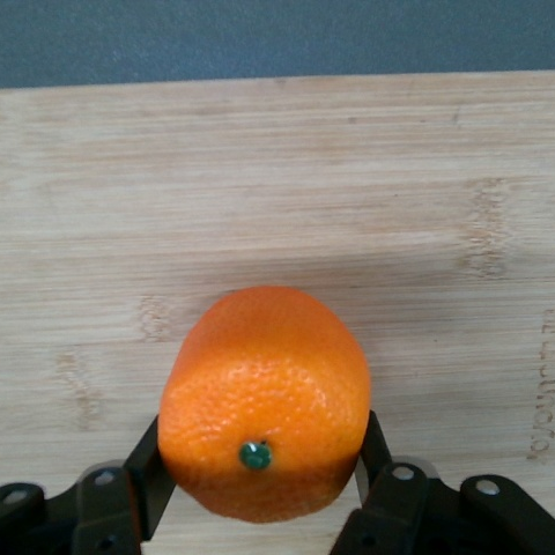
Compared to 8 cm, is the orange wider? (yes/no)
No.
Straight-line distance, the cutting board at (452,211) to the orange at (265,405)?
About 9.8 cm.
